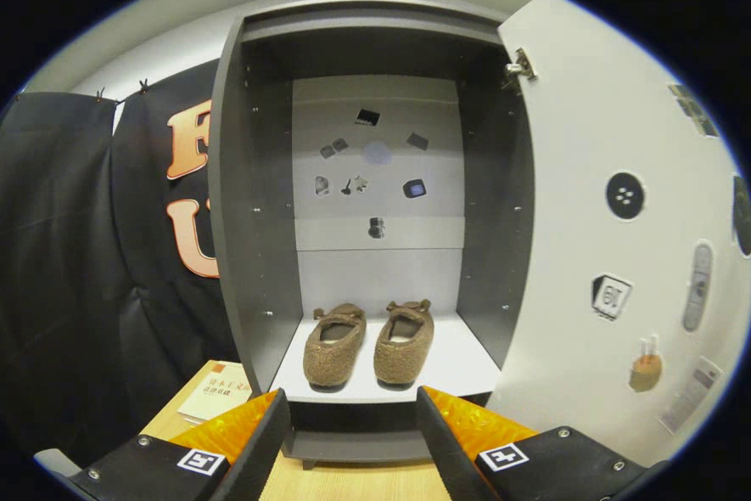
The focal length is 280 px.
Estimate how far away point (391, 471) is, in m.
0.422
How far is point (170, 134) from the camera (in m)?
0.608
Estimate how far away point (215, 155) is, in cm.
20.6
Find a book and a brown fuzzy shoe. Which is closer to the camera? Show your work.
Book: pixel (223, 391), depth ≈ 52.1 cm
Brown fuzzy shoe: pixel (333, 344), depth ≈ 33.1 cm
Comparison: 33.1 < 52.1
Closer to the camera: brown fuzzy shoe
